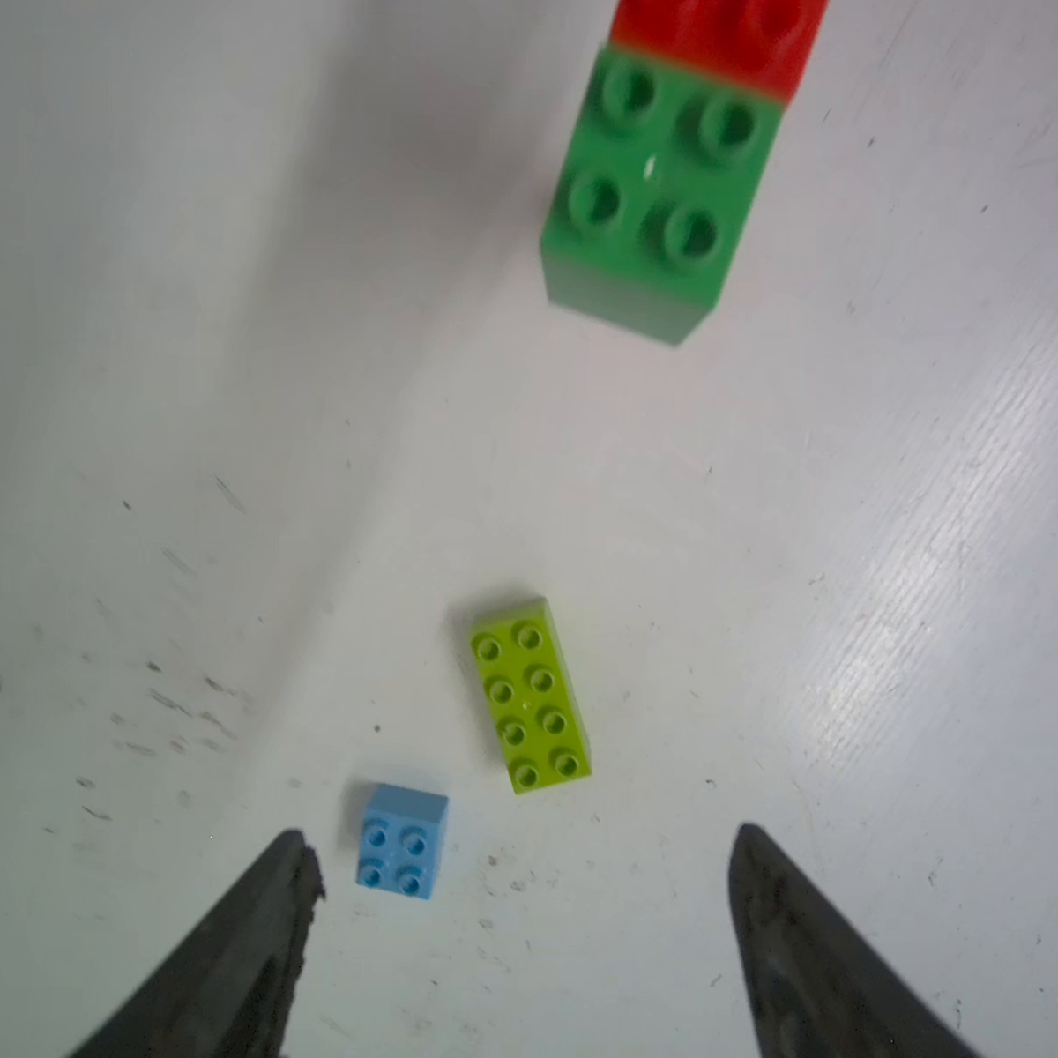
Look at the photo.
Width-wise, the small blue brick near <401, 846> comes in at 1.3 inches.
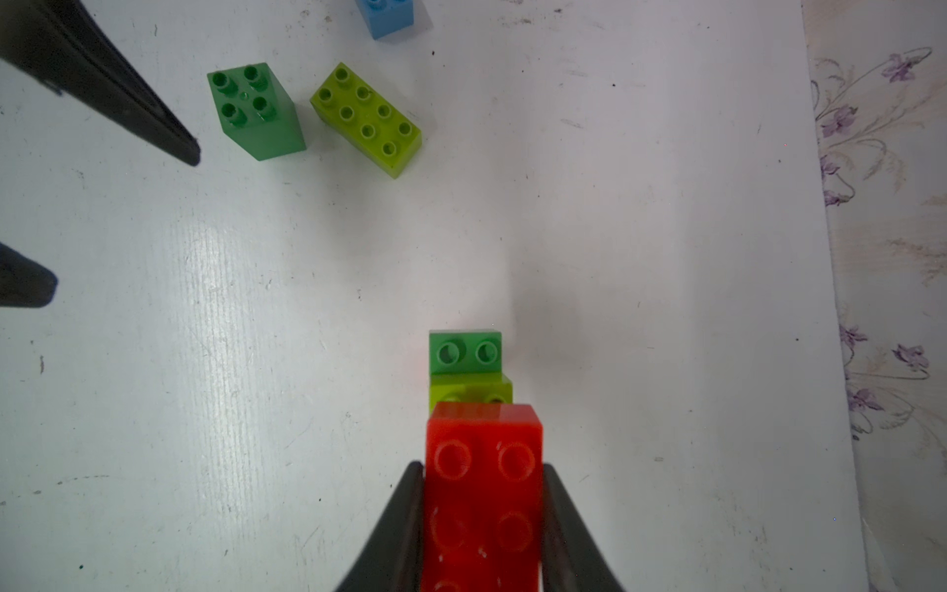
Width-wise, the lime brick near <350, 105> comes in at 1.3 inches.
